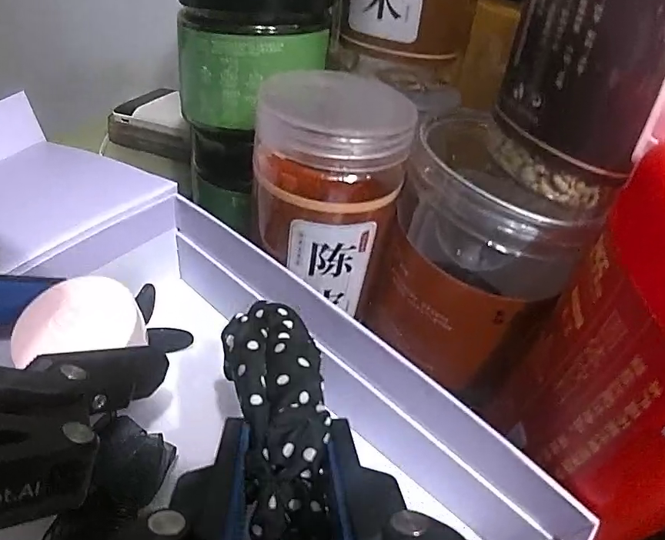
[INFO] the spot at (248, 388) depth: 11.7 cm.
[INFO] camera-to-spot at (662, 148) distance: 11.5 cm.
[INFO] camera depth of the spot at (328, 16): 19.0 cm.
[INFO] 3D distance between the spot at (585, 268) and the spot at (585, 130): 4.4 cm.
